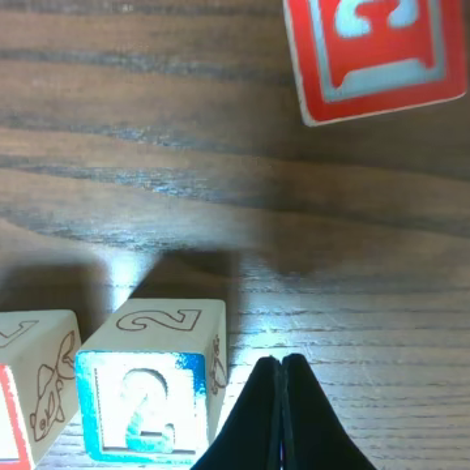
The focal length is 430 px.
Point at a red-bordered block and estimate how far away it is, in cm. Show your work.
Position in the image: (376, 47)
Edge pixels: (294, 63), (463, 49)
Size in the image = √((463 − 294)² + (63 − 49)²) = 170 px
Physical size ≈ 3.0 cm
Depth = focal length × physical size ÷ size in the image = 430 × 3.0 ÷ 170 = 7.6 cm
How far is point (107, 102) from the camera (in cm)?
11.0
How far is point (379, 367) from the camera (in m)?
0.124
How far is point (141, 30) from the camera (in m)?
0.105
